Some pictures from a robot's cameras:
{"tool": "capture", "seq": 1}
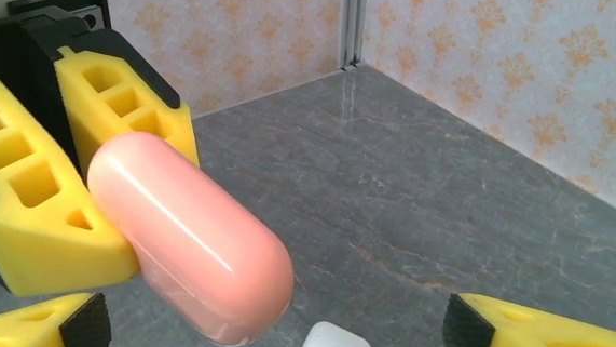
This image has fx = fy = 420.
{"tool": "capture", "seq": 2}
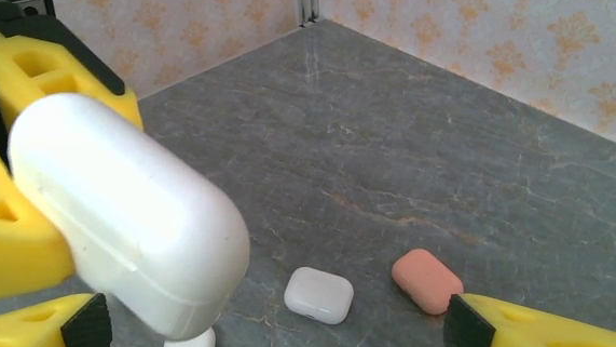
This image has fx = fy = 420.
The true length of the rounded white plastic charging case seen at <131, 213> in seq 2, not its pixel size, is 5.8 centimetres.
